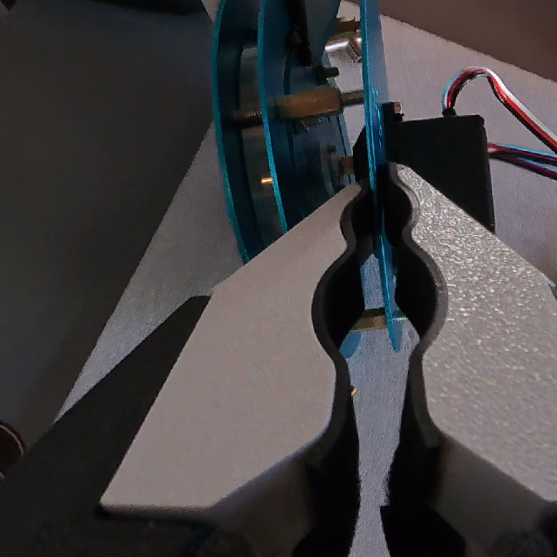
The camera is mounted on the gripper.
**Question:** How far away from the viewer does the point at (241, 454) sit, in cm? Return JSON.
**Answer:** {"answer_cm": 7.4}

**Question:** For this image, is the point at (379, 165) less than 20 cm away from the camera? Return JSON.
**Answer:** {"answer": true}

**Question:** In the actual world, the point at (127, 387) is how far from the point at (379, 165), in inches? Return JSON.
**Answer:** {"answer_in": 3.1}

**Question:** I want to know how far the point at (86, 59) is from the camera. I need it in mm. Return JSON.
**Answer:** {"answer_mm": 272}

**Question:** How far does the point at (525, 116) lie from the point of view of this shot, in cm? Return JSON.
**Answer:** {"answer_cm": 25.4}

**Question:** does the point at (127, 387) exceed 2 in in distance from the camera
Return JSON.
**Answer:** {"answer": true}

